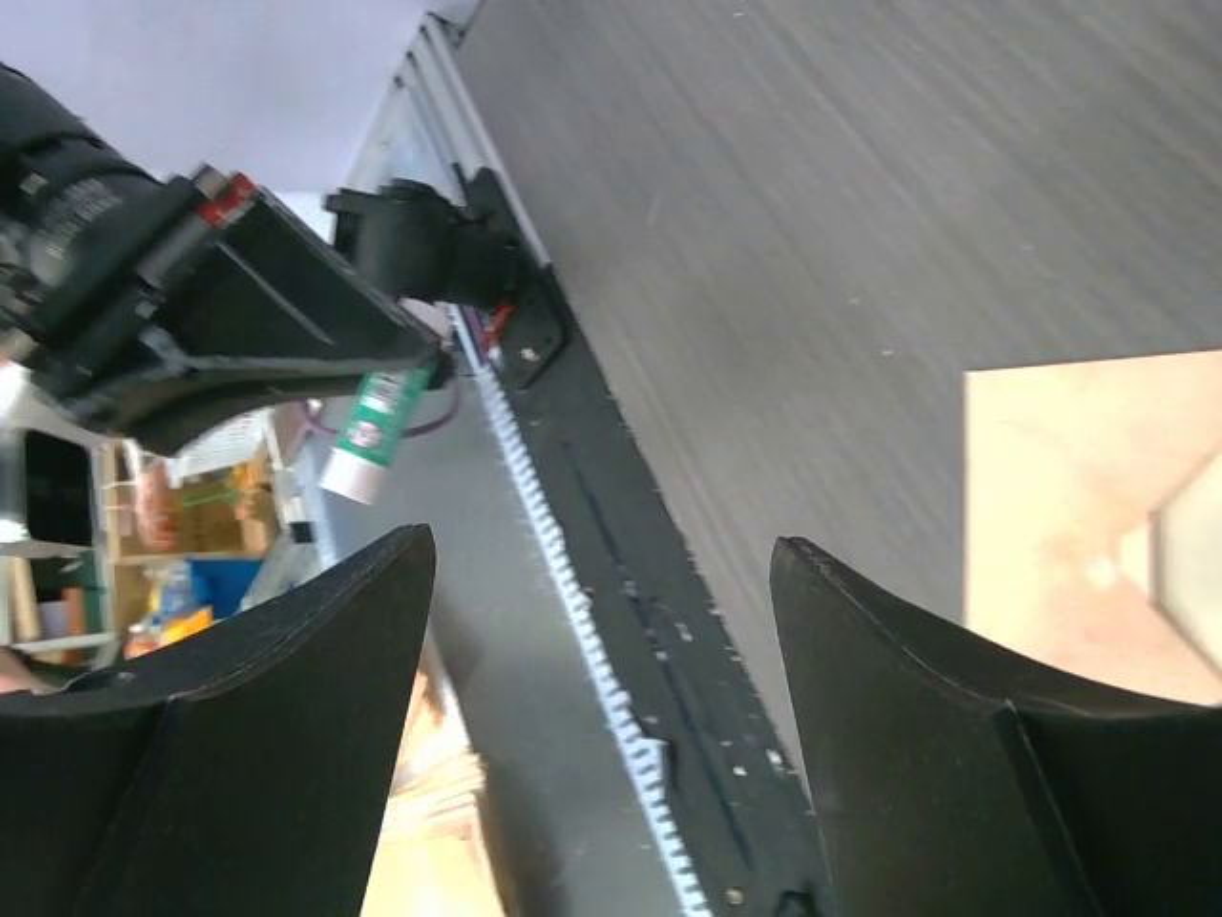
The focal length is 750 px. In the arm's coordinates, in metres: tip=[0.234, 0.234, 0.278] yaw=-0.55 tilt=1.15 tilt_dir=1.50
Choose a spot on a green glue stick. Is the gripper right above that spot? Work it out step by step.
Green glue stick: pixel (388, 396)
Spot straight below the gripper: (1025, 529)
Gap right in the image ≈ -0.132 m
Gap up in the image ≈ 0.047 m
Image right, in the arm's axes = (cos(yaw), sin(yaw)) = (cos(-0.55), sin(-0.55)) = (0.853, -0.523)
Image up, in the arm's axes = (-sin(yaw), cos(yaw)) = (0.523, 0.853)
Move = gap right × image right + gap up × image up = -0.132 × (0.853, -0.523) + 0.047 × (0.523, 0.853) = (-0.088, 0.109) m
Target = tip + move = (0.234, 0.234) + (-0.088, 0.109) = (0.146, 0.343) m
Length of the move = √((-0.088)² + 0.109²) = 0.140 m
Lined up (within 0.02 m)? 0.140 ≥ 0.02, so no
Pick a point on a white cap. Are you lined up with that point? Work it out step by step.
White cap: pixel (350, 476)
Spot straight below the gripper: (1025, 529)
Gap right in the image ≈ -0.138 m
Gap up in the image ≈ 0.019 m
Image right, in the arm's axes = (cos(yaw), sin(yaw)) = (cos(-0.55), sin(-0.55)) = (0.853, -0.523)
Image up, in the arm's axes = (-sin(yaw), cos(yaw)) = (0.523, 0.853)
Move = gap right × image right + gap up × image up = -0.138 × (0.853, -0.523) + 0.019 × (0.523, 0.853) = (-0.108, 0.088) m
Target = tip + move = (0.234, 0.234) + (-0.108, 0.088) = (0.126, 0.322) m
Length of the move = √((-0.108)² + 0.088²) = 0.139 m
Lined up (within 0.02 m)? 0.139 ≥ 0.02, so no
